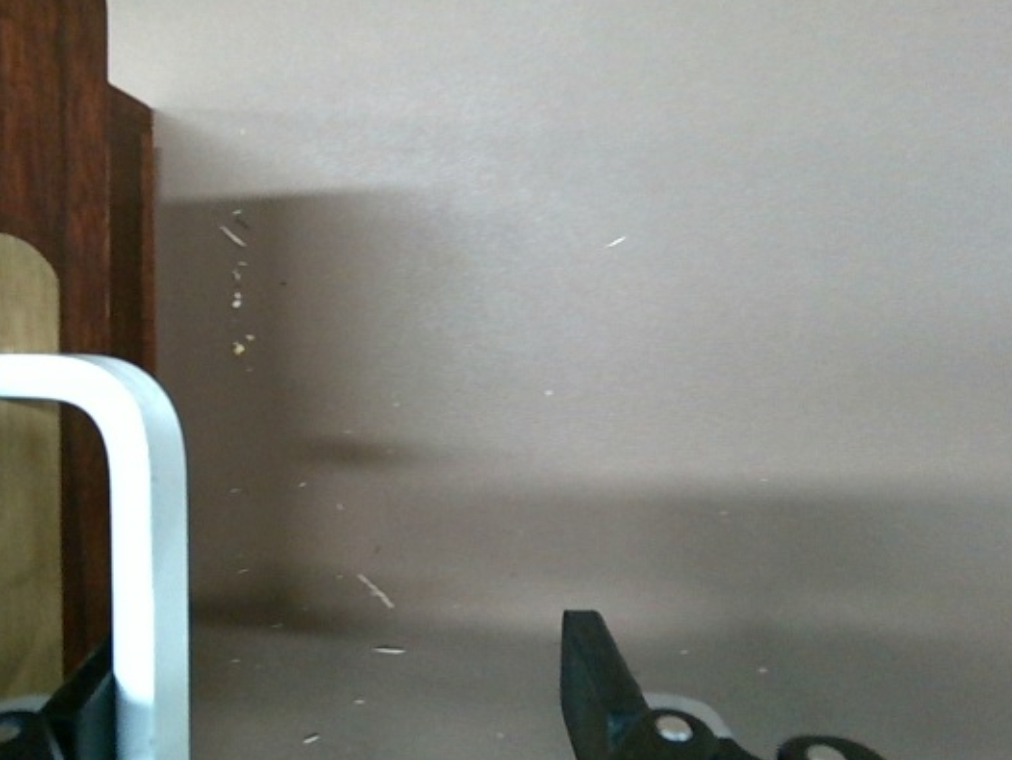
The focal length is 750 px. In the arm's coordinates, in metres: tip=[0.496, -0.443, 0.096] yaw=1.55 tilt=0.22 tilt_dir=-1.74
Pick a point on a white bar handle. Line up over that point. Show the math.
White bar handle: pixel (133, 416)
Where the gripper would land: (449, 515)
Error right in the image: about -0.026 m
Error up in the image: about 0.055 m
Image right, in the arm's axes = (cos(yaw), sin(yaw)) = (cos(1.55), sin(1.55)) = (0.021, 1.000)
Image up, in the arm's axes = (-sin(yaw), cos(yaw)) = (-1.000, 0.021)
Move = error right * image right + error up * image up = -0.026 * (0.021, 1.000) + 0.055 * (-1.000, 0.021) = (-0.056, -0.025) m
Goal = tip + move = (0.496, -0.443) + (-0.056, -0.025) = (0.440, -0.468) m
Length of the move = sqrt((-0.056)^2 + (-0.025)^2) = 0.061 m
Lined up before moving (within 0.02 m)? 0.061 >= 0.02, so no
